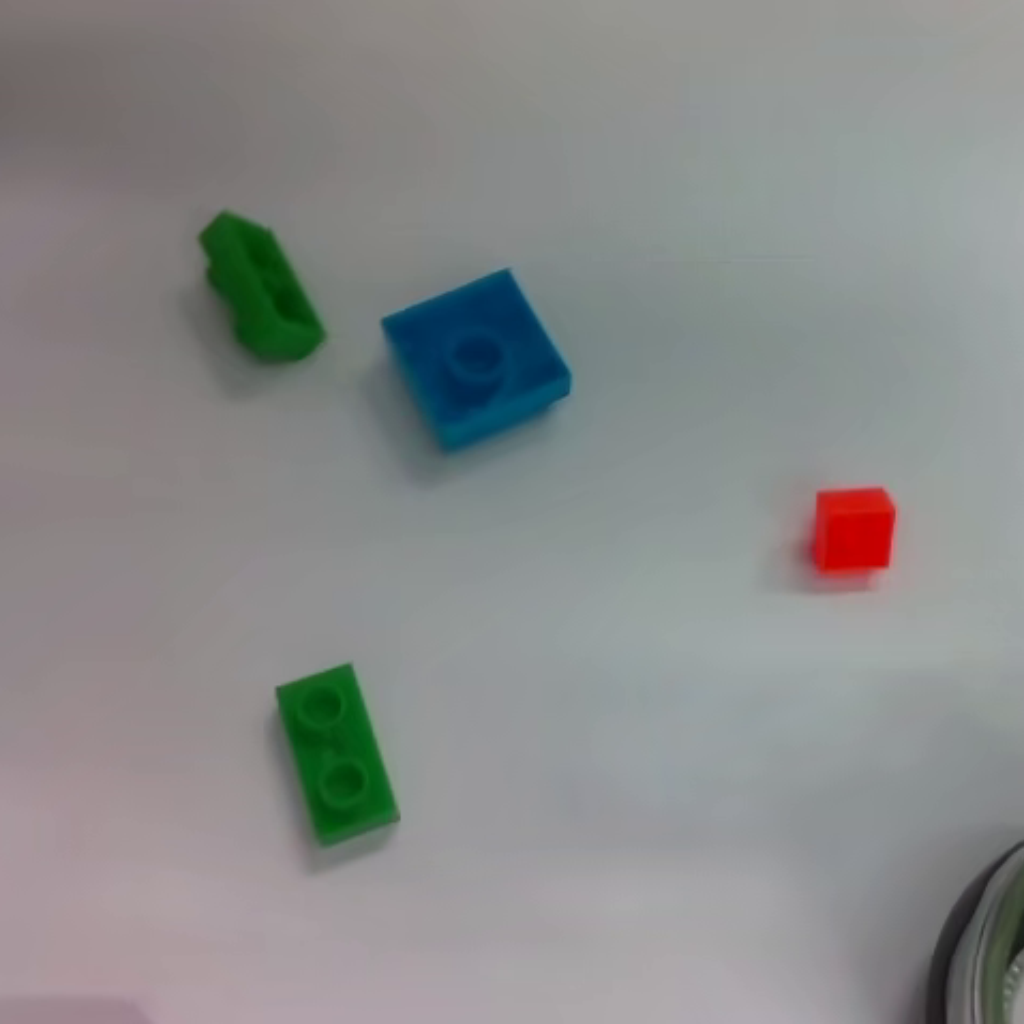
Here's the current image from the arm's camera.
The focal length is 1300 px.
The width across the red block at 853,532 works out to 1.6 centimetres.
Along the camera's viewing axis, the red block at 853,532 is 27.9 centimetres out.
